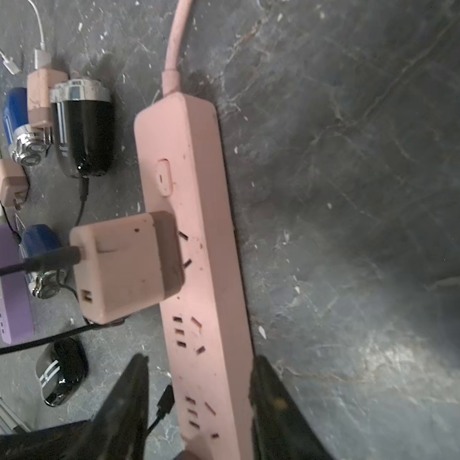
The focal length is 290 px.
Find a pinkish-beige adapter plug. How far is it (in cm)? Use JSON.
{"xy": [129, 269], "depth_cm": 13.2}
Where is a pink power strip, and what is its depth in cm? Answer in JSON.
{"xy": [175, 127], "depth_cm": 14.7}
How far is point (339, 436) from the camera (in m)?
0.135
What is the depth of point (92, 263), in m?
0.124
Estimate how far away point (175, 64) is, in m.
0.167
